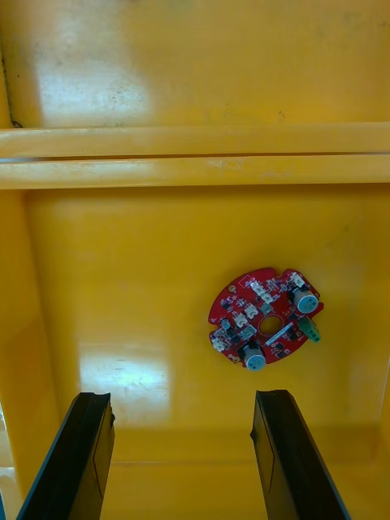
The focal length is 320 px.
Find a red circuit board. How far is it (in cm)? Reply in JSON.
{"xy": [244, 311], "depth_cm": 25.0}
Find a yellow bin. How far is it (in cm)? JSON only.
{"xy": [129, 171], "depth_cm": 17.5}
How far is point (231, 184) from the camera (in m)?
0.18
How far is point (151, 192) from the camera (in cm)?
23.9
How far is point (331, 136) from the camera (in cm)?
16.8
